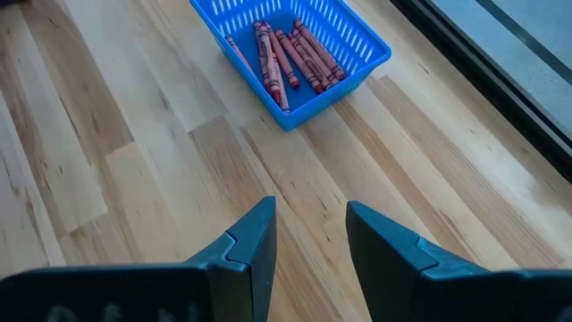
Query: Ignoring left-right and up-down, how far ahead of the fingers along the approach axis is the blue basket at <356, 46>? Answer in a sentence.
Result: Depth-wise, along the approach, the blue basket at <356, 46> lies in front of the fingers by 196 mm.
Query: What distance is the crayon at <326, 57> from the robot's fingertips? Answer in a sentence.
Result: The crayon at <326, 57> sits 224 mm from the gripper's fingertips.
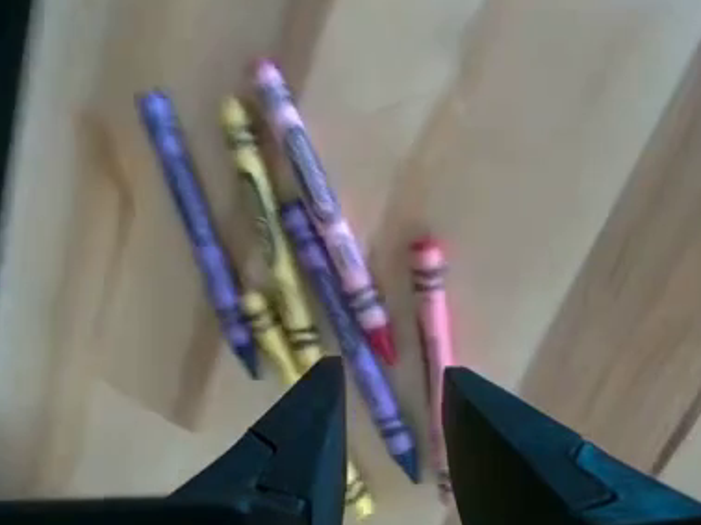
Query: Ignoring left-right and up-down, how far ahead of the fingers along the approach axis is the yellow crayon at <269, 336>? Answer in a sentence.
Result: Depth-wise, along the approach, the yellow crayon at <269, 336> lies in front of the fingers by 68 mm.
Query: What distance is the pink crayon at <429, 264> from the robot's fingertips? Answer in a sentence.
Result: The pink crayon at <429, 264> sits 63 mm from the gripper's fingertips.
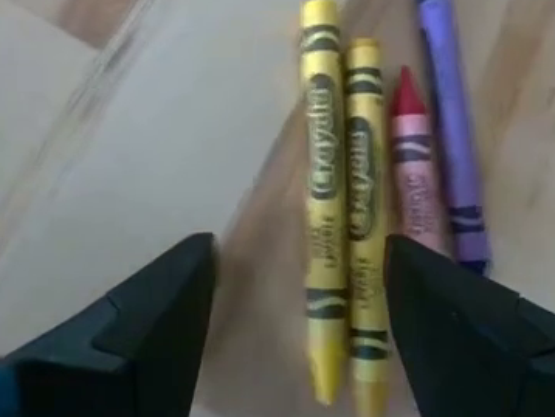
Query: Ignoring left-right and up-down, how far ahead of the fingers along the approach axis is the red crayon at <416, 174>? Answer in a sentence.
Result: Depth-wise, along the approach, the red crayon at <416, 174> lies in front of the fingers by 15 mm.
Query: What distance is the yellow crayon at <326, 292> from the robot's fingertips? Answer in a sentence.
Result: The yellow crayon at <326, 292> sits 8 mm from the gripper's fingertips.
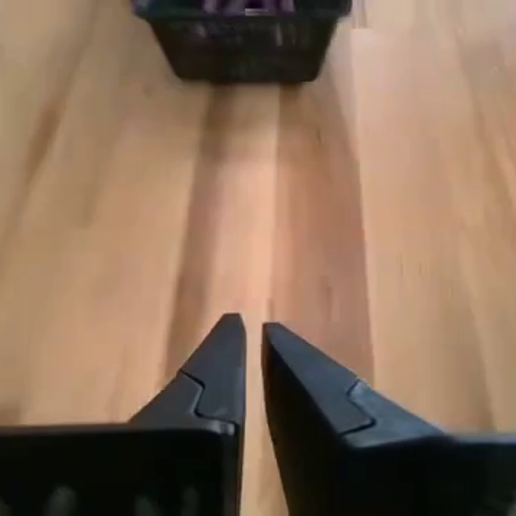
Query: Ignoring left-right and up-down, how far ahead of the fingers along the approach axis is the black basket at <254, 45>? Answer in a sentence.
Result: Depth-wise, along the approach, the black basket at <254, 45> lies in front of the fingers by 179 mm.
